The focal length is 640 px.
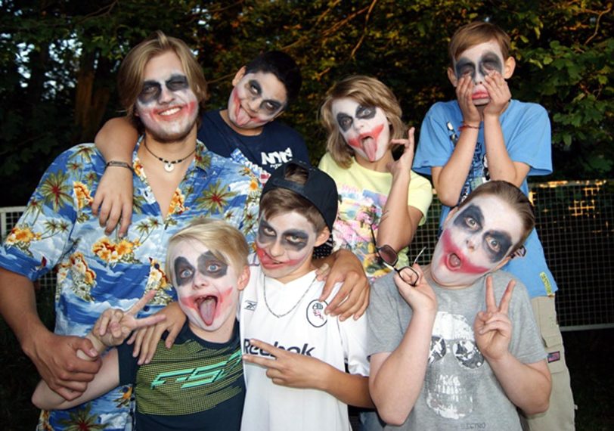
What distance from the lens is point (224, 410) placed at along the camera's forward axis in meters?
2.28

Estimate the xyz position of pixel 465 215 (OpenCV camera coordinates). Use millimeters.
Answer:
(569, -1, 2307)

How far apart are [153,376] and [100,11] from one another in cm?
584

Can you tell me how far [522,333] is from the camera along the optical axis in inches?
87.8

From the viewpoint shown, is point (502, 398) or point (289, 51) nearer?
point (502, 398)

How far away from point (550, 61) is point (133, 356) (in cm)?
349

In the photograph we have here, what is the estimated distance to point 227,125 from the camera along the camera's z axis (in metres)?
3.30

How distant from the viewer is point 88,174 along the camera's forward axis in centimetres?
240

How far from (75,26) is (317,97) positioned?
2.82 m

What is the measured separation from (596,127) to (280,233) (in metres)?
3.28

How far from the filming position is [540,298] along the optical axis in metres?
2.69

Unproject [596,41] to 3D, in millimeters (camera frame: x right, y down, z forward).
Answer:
(2662, -1593, 5898)

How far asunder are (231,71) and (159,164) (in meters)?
5.70

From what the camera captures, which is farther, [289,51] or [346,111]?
[289,51]

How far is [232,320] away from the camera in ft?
7.98

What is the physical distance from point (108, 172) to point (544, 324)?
1855 millimetres

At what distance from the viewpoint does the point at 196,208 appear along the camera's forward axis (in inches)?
99.8

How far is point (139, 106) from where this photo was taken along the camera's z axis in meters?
2.65

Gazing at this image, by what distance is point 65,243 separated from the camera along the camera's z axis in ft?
7.62

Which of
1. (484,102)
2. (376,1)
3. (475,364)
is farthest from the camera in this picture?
(376,1)

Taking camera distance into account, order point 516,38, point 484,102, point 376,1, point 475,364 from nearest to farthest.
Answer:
point 475,364, point 484,102, point 516,38, point 376,1

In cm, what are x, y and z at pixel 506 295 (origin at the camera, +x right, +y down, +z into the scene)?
(68, 27, 220)

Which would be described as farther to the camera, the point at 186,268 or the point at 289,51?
the point at 289,51
